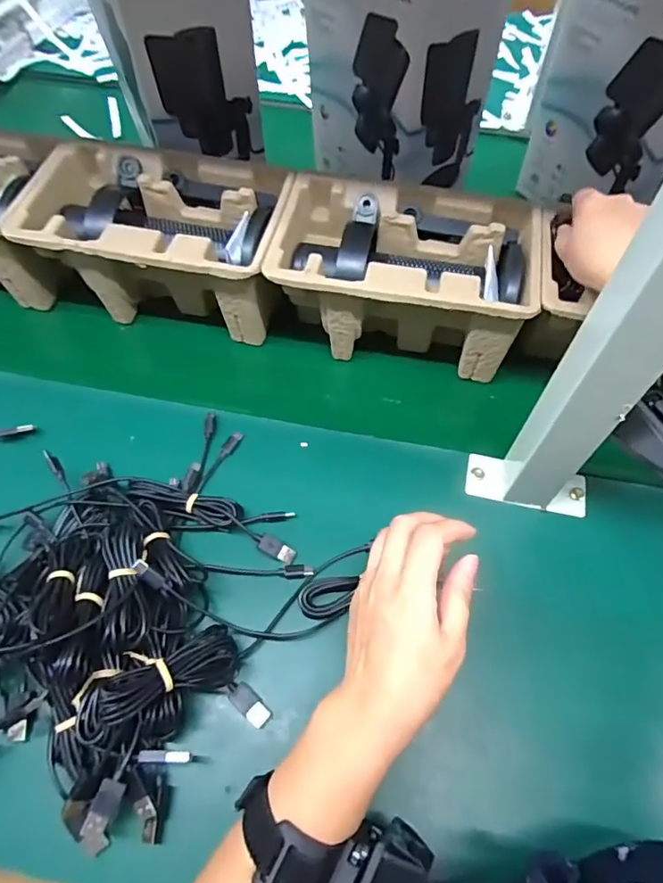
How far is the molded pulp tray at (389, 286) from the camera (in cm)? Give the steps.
Edges: (262, 263), (540, 300)
Physical size ≈ 26.3 cm
Apparent size = √((540 − 262)² + (300 − 263)²) = 280 px
Focal length ≈ 520 px
Depth = focal length × physical size ÷ apparent size = 520 × 26.3 ÷ 280 = 48.8 cm
